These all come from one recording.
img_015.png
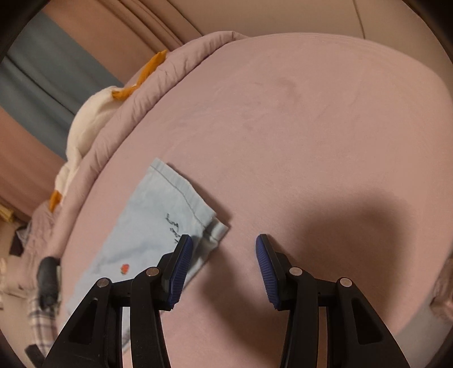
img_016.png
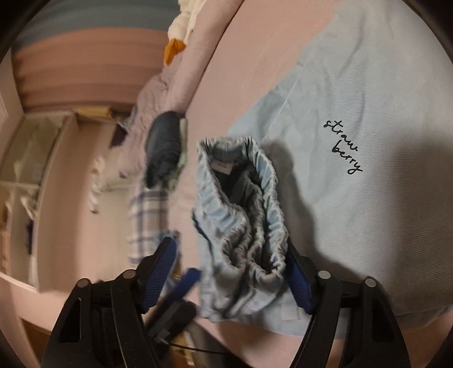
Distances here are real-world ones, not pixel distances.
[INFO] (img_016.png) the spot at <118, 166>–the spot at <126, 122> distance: 0.557 meters
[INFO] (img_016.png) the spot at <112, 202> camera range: 1.136 meters
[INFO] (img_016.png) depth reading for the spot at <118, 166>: 0.896 meters
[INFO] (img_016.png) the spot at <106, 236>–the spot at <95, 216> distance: 0.203 meters
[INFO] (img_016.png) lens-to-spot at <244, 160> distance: 0.136 meters
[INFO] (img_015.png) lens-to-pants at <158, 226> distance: 0.166 meters
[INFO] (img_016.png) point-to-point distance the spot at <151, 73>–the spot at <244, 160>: 1.479 meters
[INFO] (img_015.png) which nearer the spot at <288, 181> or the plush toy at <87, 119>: the spot at <288, 181>
